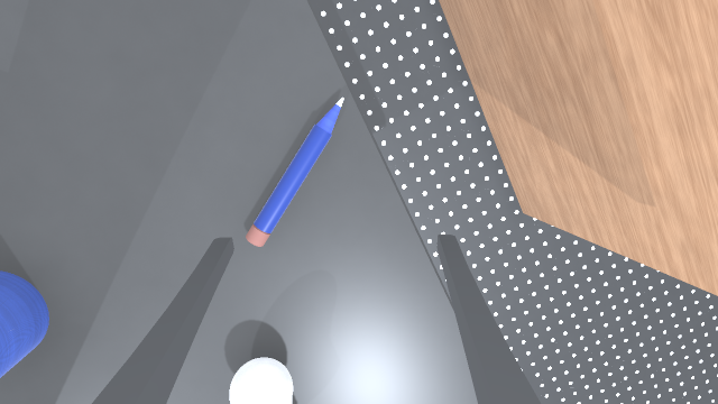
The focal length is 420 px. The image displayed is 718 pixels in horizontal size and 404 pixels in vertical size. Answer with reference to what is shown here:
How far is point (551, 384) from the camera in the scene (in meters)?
1.15

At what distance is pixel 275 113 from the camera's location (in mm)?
302

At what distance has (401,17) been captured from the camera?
904 mm

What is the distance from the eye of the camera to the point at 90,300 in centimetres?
31.0

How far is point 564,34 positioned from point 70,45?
0.59 metres

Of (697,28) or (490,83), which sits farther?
(490,83)

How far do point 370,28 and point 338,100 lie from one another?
2.187ft

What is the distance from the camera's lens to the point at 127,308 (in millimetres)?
315

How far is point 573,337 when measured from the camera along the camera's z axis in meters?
1.13

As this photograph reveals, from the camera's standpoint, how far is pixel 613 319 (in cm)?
113.6

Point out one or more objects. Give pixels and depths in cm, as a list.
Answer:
- marker [293,177]: 29.8 cm

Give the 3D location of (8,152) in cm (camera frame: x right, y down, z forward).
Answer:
(-23.9, -3.4, 28.3)

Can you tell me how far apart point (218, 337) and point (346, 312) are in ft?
0.34

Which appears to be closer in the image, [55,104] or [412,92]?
[55,104]

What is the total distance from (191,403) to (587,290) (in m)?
1.07

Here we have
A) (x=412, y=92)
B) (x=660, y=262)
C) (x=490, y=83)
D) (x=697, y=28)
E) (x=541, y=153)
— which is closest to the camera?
(x=697, y=28)

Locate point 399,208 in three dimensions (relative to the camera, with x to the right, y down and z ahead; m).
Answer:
(0.032, 0.005, 0.330)

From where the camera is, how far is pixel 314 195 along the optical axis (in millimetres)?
318
